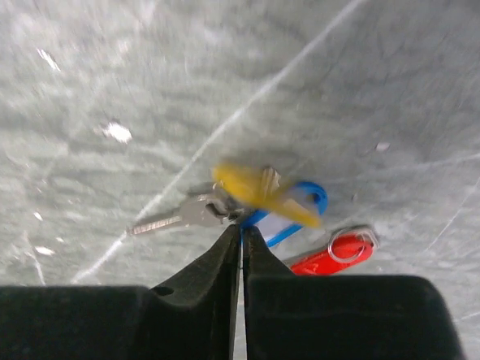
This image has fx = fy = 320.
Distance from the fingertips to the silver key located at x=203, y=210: 23 mm.
